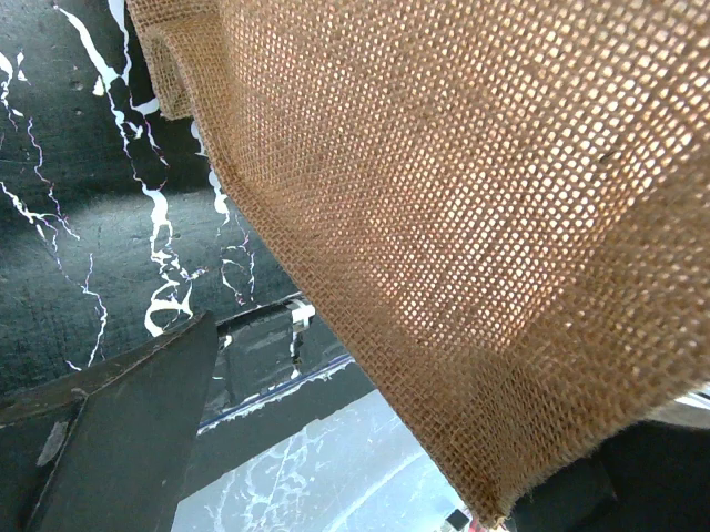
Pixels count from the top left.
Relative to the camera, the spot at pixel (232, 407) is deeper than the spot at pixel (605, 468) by 22.1 centimeters.
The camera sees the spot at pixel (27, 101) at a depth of 16.8 centimeters.
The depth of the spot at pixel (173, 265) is 23.4 centimeters.
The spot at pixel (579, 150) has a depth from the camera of 7.6 centimeters.
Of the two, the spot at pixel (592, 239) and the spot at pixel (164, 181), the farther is the spot at pixel (164, 181).
